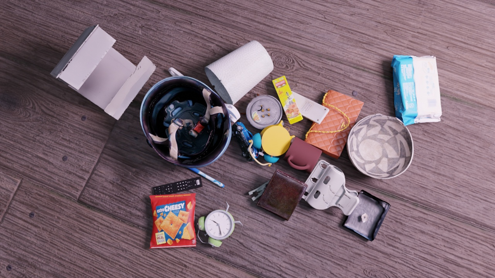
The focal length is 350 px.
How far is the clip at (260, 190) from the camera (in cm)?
99.8
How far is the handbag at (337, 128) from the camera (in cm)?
100.9
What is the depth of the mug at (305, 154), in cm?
97.3
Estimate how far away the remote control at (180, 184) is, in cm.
102.0
